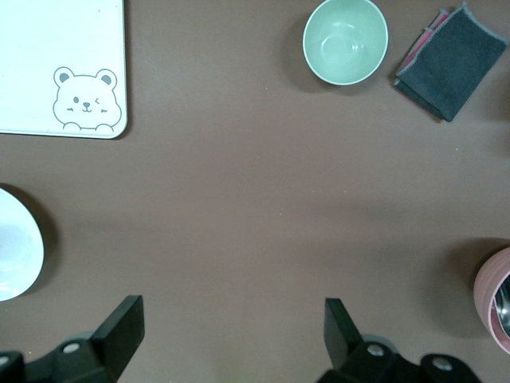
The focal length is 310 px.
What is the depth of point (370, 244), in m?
0.544
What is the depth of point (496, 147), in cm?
50.5
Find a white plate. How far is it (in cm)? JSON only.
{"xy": [21, 249], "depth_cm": 55.5}
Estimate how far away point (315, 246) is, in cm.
54.7
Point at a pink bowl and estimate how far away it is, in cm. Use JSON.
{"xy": [495, 270], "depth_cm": 47.6}
